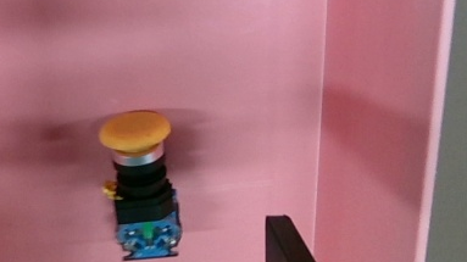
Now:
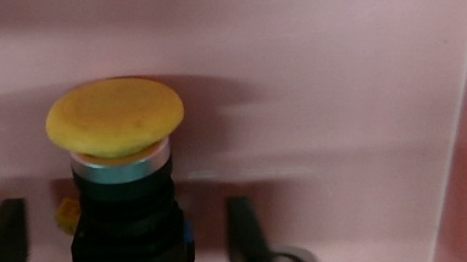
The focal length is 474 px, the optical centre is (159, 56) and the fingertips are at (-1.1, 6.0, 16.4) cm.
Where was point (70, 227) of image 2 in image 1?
[112, 193]
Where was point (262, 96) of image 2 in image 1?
[213, 118]
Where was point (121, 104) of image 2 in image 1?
[138, 125]
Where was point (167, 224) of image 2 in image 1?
[164, 188]
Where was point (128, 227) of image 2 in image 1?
[143, 189]
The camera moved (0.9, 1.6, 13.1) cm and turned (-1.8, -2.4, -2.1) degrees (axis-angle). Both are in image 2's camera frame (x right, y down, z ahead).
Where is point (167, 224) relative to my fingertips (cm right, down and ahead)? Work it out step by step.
Same point in image 1: (164, 188)
Lens distortion: small
Corrected for the turn = (164, 188) rotated by (1.8, 2.4, 2.1) degrees = (179, 173)
Parallax in y = 173 - 224 = -51 px
Pixels from centre = 173 - 56 = 117 px
Depth = (focal length · move down - pixels from centre · move ahead) / parallax = (474 · 1.6 - 117 · 13.1) / (-51) = (758.4 - 1532.7) / (-51) = -774.3 / (-51) = 15.2 cm
Right of the camera = (x - centre x) · depth / focal length = (167 - 159) · 15.2 / 474 = 0.3 cm
Down from the camera = (y - centre y) · depth / focal length = (224 - 56) · 15.2 / 474 = 5.4 cm
From the fingertips = (right, down, depth) - fingertips = (0.3, 5.4, 15.2) - (-1.1, 6.0, 16.4) = (1.4, -0.6, -1.2) cm
Is that point where the fingertips would close? yes
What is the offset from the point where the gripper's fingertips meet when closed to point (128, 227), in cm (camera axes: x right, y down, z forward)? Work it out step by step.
Same point in image 1: (143, 189)
Lens distortion: small
Corrected for the turn = (143, 189) rotated by (1.8, 2.4, 2.1) degrees = (158, 173)
Parallax in y = 173 - 227 = -54 px
Pixels from centre = 173 - 56 = 117 px
Depth = (focal length · move down - pixels from centre · move ahead) / parallax = (474 · 1.6 - 117 · 13.1) / (-54) = (758.4 - 1532.7) / (-54) = -774.3 / (-54) = 14.3 cm
Right of the camera = (x - centre x) · depth / focal length = (128 - 159) · 14.3 / 474 = -0.9 cm
Down from the camera = (y - centre y) · depth / focal length = (227 - 56) · 14.3 / 474 = 5.2 cm
From the fingertips = (right, down, depth) - fingertips = (-0.9, 5.2, 14.3) - (-1.1, 6.0, 16.4) = (0.2, -0.8, -2.1) cm
Is that point where the fingertips would close? maybe
